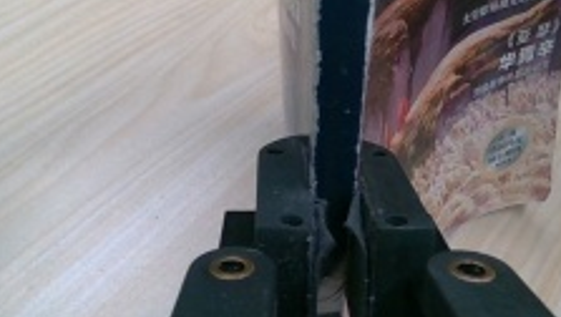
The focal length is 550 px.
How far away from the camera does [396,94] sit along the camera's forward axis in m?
0.17

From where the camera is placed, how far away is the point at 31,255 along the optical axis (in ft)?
0.73

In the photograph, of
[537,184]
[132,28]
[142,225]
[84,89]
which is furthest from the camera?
[132,28]

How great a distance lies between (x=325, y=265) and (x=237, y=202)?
16.8 centimetres

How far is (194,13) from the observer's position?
0.35 meters

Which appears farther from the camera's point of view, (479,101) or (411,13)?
(479,101)

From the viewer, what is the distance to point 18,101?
0.915 ft

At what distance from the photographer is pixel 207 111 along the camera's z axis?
29.1 centimetres

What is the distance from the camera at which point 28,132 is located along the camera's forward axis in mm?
267

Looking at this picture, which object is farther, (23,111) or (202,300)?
(23,111)

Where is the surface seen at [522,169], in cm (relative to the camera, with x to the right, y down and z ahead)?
(11.0, 0.5, 25.0)

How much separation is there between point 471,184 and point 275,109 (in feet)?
0.37

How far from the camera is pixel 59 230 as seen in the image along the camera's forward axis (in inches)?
9.15

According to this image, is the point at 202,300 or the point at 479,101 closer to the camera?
the point at 202,300

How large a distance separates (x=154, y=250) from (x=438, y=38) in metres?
0.14

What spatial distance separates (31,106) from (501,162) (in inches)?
9.05

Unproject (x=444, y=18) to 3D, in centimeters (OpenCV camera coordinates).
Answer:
(5.1, -4.4, 17.2)

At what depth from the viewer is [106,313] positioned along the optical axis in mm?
211

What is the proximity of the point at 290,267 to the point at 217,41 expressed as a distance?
0.886 feet

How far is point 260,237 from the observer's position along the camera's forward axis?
8.0 cm

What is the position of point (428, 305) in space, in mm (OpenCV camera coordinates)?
(20, 19, 72)

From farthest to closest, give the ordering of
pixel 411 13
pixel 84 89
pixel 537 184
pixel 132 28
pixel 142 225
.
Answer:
pixel 132 28
pixel 84 89
pixel 537 184
pixel 142 225
pixel 411 13

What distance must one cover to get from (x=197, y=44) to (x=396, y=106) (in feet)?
0.61
